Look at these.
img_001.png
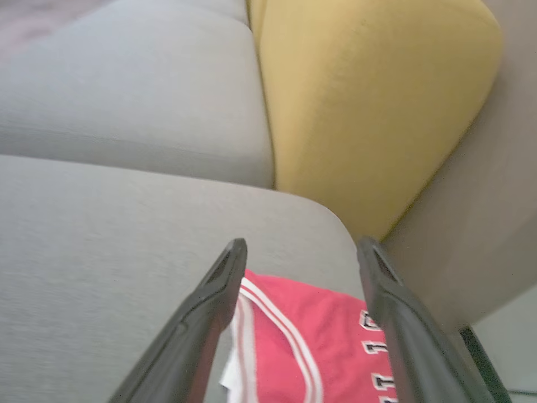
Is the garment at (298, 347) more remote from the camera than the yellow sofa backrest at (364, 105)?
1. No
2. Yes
1. No
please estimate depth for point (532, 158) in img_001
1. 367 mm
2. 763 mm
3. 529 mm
1. 367 mm
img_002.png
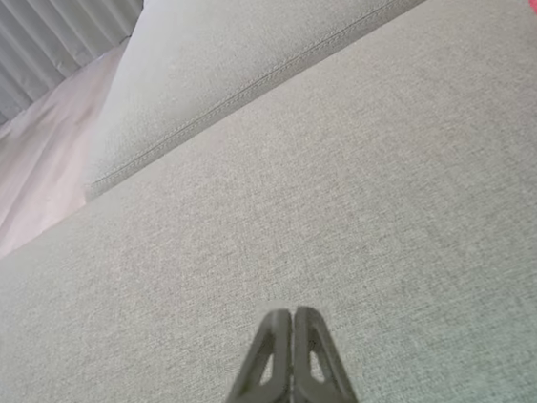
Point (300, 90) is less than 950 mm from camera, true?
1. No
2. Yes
2. Yes
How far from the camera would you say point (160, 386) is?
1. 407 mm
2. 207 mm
2. 207 mm
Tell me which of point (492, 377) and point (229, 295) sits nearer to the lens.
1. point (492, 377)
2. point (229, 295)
1. point (492, 377)
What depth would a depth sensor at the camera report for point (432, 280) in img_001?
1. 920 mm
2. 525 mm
2. 525 mm
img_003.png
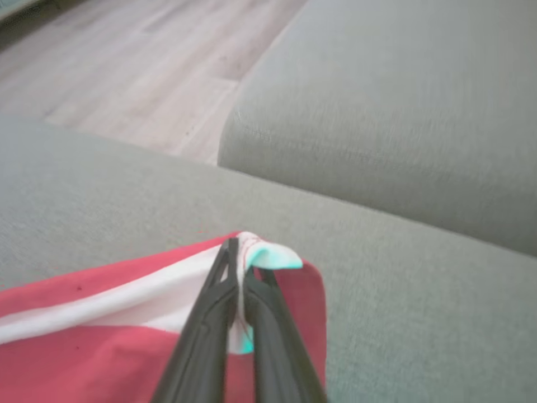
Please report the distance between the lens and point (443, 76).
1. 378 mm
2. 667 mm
1. 378 mm
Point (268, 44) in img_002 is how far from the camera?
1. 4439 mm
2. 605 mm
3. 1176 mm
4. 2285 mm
2. 605 mm
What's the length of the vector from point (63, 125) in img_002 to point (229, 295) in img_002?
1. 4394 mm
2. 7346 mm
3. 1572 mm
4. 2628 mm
4. 2628 mm
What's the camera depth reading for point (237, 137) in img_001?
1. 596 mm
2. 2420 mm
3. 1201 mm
1. 596 mm
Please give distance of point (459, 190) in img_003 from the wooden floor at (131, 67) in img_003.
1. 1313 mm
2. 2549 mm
1. 1313 mm
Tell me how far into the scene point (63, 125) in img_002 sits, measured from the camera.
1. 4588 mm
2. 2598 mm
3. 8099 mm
2. 2598 mm
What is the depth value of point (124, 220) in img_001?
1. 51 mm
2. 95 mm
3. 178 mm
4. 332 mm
4. 332 mm
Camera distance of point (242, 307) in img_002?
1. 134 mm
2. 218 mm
2. 218 mm
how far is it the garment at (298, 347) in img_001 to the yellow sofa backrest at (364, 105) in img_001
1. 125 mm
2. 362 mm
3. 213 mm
2. 362 mm
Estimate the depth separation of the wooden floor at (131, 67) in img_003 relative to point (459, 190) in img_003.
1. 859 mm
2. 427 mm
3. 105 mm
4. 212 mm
1. 859 mm
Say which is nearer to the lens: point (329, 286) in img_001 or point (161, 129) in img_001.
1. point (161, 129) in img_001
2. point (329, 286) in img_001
2. point (329, 286) in img_001
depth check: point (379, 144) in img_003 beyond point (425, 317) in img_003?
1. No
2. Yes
2. Yes
